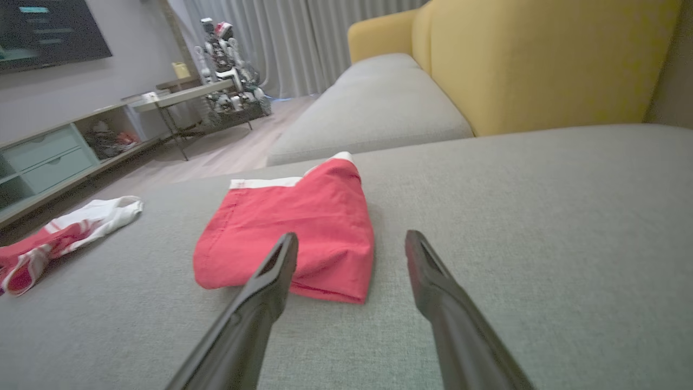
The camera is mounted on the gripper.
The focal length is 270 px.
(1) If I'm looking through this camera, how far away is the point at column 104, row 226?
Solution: 0.40 m
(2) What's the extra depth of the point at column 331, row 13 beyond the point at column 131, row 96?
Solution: 0.79 m
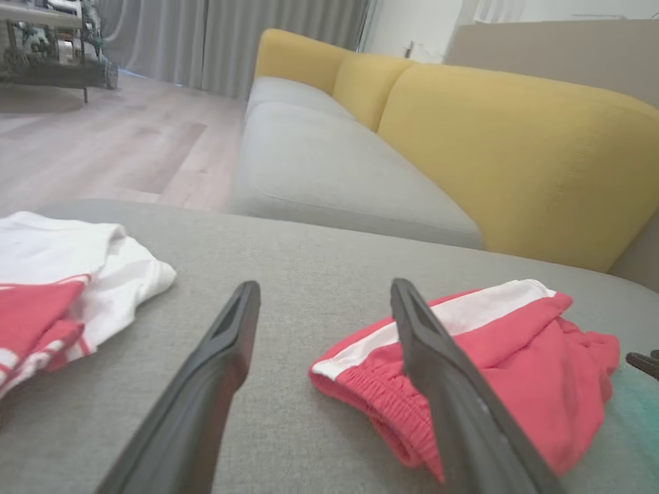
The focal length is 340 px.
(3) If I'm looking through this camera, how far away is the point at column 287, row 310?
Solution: 0.30 m
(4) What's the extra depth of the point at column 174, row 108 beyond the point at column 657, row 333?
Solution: 1.72 m
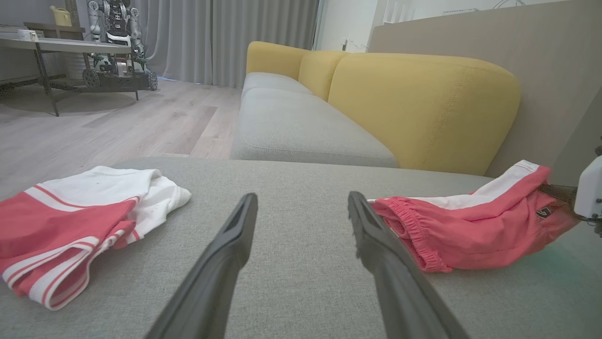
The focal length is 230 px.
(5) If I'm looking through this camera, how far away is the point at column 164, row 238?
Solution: 0.27 m
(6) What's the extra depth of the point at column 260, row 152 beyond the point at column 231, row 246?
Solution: 0.61 m
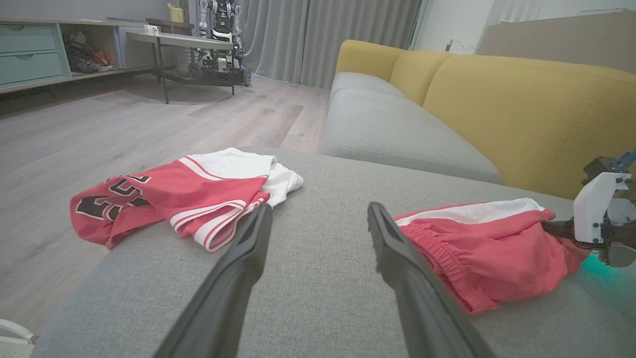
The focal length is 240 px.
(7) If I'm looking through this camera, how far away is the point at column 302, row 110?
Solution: 2.16 m
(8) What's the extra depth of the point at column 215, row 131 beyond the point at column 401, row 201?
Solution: 1.09 m
